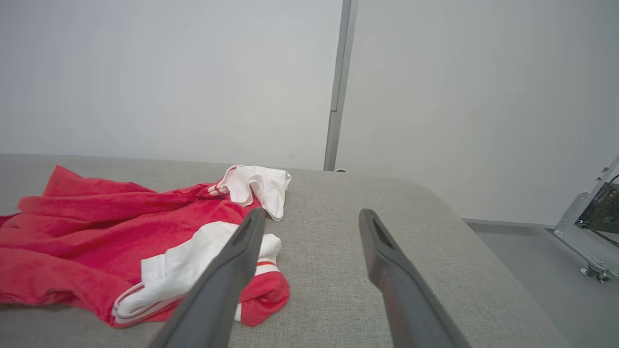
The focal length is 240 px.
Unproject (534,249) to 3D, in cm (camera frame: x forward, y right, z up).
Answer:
(91.7, 90.6, -30.1)

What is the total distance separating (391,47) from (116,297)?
68.7 centimetres

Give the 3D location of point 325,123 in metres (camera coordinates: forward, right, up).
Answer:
(0.662, 0.046, 0.140)

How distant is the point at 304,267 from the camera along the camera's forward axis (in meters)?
0.264

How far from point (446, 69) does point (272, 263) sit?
65.8 cm

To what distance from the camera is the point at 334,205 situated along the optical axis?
37.6 cm

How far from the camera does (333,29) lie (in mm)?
557

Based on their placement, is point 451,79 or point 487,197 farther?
point 487,197

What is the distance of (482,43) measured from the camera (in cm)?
57.9

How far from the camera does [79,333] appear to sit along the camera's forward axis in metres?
0.187

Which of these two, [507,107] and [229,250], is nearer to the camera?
[229,250]

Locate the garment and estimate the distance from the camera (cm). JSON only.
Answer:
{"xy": [96, 227], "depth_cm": 26.3}

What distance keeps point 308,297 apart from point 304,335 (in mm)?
36

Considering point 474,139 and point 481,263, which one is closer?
point 481,263

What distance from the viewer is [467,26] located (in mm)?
563

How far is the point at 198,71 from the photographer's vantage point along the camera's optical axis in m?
0.591

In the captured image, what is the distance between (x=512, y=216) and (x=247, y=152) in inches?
37.06

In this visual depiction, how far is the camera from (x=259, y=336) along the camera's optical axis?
0.658ft
